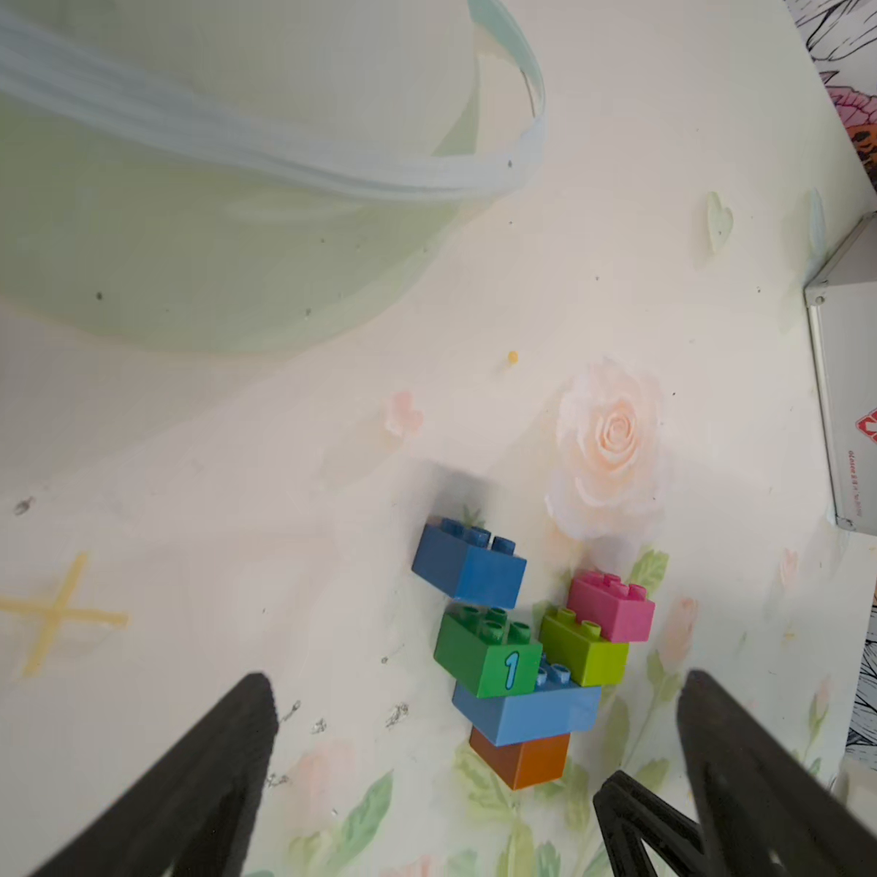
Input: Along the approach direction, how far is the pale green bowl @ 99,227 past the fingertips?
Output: About 82 millimeters along the axis.
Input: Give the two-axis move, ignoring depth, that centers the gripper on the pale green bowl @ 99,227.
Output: Adjust 105 millimeters left and 72 millimeters up.
